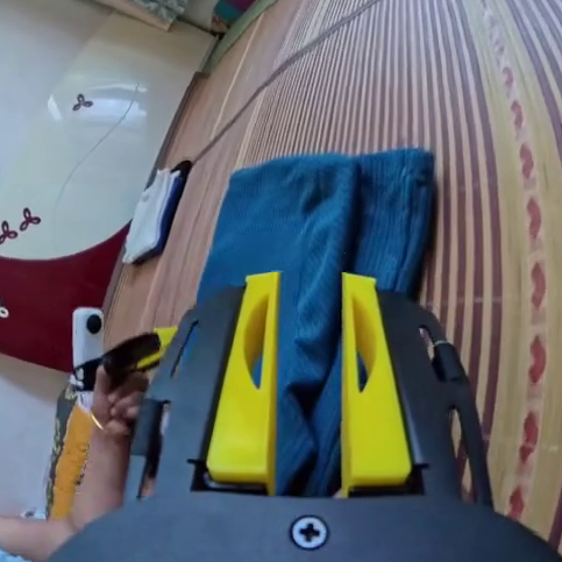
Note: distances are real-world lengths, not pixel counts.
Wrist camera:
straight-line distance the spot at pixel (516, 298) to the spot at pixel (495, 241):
0.040 metres.
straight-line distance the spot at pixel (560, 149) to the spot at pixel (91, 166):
1.584 metres.
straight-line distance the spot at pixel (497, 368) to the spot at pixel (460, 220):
0.102 metres.
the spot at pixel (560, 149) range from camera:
0.142 metres.
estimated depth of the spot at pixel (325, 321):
0.242 metres.
